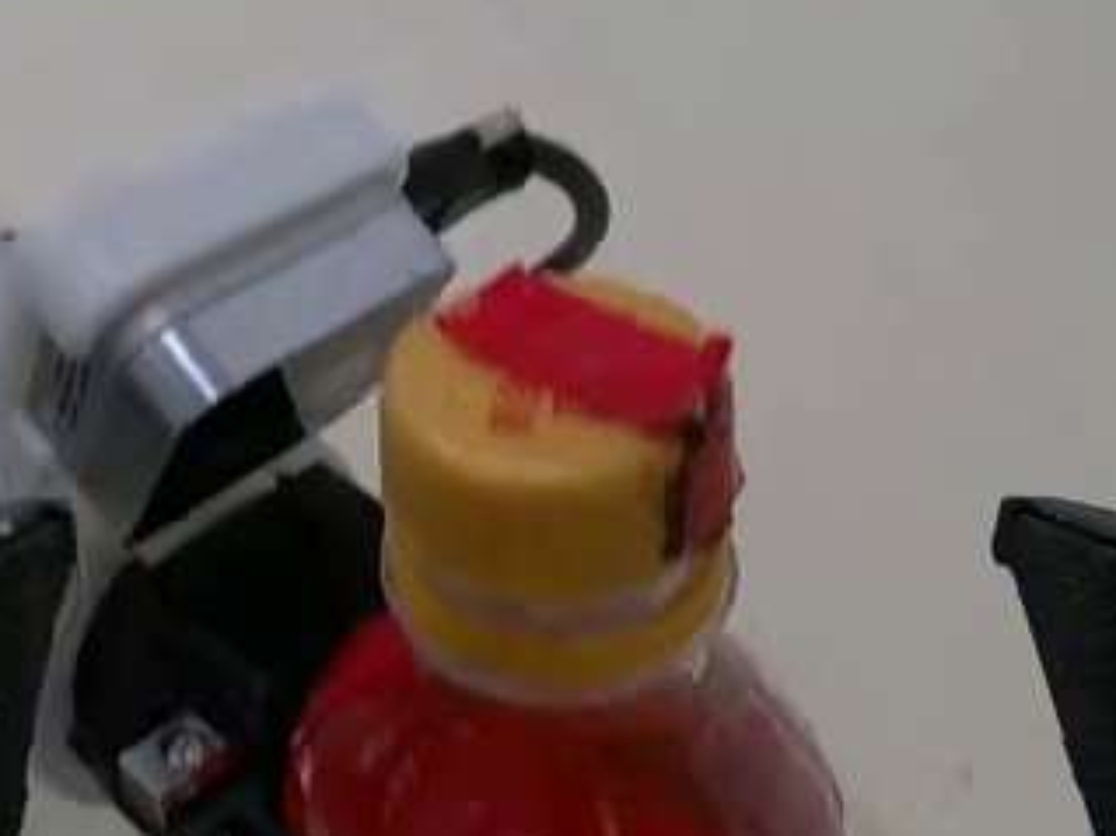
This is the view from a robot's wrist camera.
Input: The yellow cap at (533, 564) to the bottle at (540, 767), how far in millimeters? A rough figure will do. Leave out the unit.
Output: 28
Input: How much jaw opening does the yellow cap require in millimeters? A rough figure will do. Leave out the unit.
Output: 31
